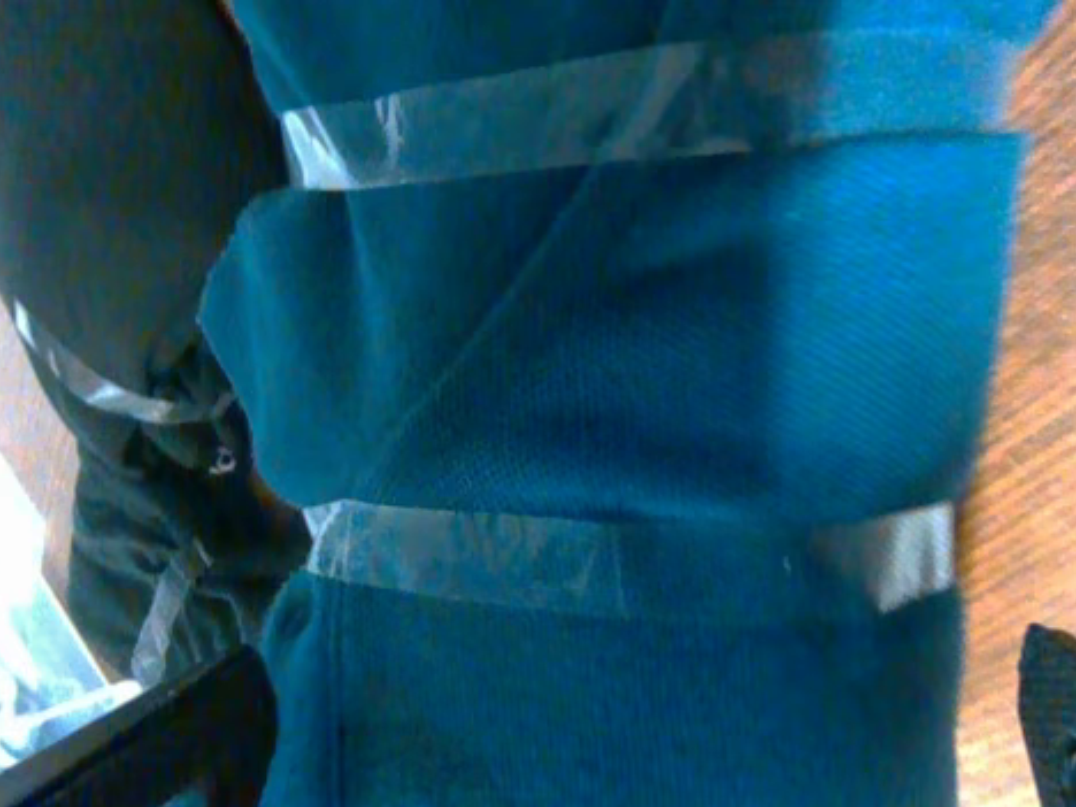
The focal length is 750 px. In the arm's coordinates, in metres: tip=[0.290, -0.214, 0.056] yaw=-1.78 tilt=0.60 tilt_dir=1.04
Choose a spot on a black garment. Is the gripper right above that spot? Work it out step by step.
Black garment: pixel (97, 127)
Spot straight below the gripper: (655, 646)
Error right in the picture ≈ -0.171 m
Error up in the picture ≈ 0.079 m
Picture right, in the arm's axes = (cos(yaw), sin(yaw)) = (cos(-1.78), sin(-1.78)) = (-0.208, -0.978)
Picture up, in the arm's axes = (-sin(yaw), cos(yaw)) = (0.978, -0.208)
Move = error right × picture right + error up × picture up = -0.171 × (-0.208, -0.978) + 0.079 × (0.978, -0.208) = (0.113, 0.151) m
Target = tip + move = (0.290, -0.214) + (0.113, 0.151) = (0.403, -0.063) m
Length of the move = √(0.113² + 0.151²) = 0.189 m
Lined up (within 0.02 m)? 0.189 ≥ 0.02, so no
